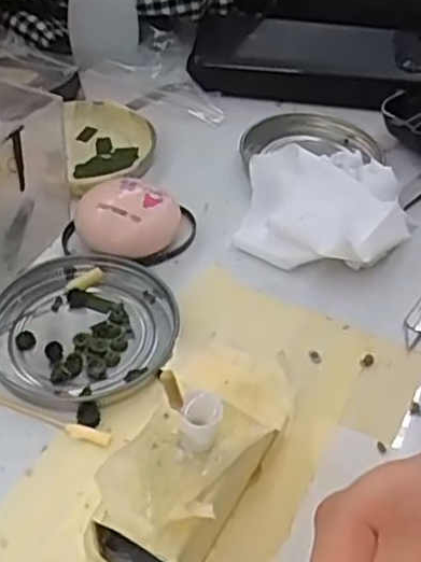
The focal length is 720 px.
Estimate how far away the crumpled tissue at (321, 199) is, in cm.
36.0
